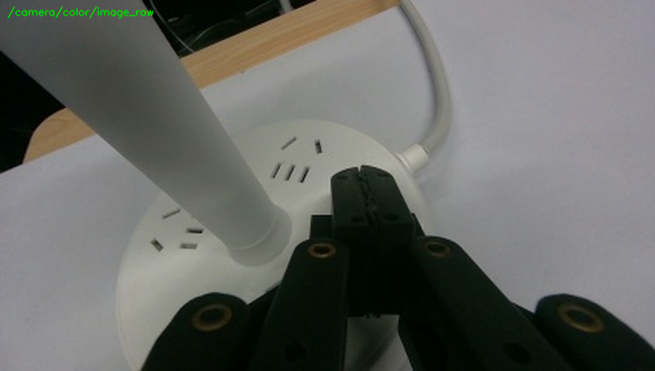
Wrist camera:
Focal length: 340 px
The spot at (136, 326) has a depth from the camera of 0.108 m.
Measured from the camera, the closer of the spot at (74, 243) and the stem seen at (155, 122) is the stem seen at (155, 122).
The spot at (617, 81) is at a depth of 0.153 m.
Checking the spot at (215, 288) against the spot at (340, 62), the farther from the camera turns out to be the spot at (340, 62).
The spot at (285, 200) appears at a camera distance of 0.123 m.
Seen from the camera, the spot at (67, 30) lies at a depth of 0.051 m.
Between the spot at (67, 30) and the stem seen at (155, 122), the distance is 0.020 m.
